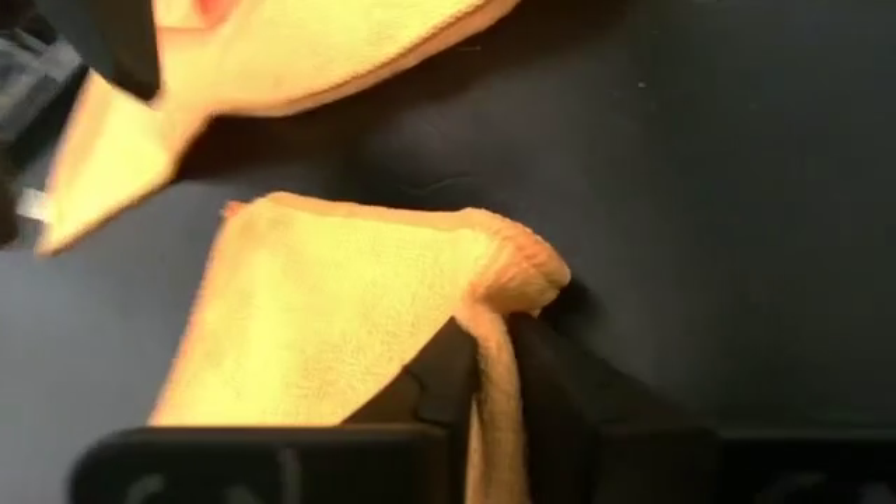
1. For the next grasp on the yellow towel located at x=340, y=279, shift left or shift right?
Aligning the TCP with the yellow towel located at x=340, y=279 requires a shift to the left.
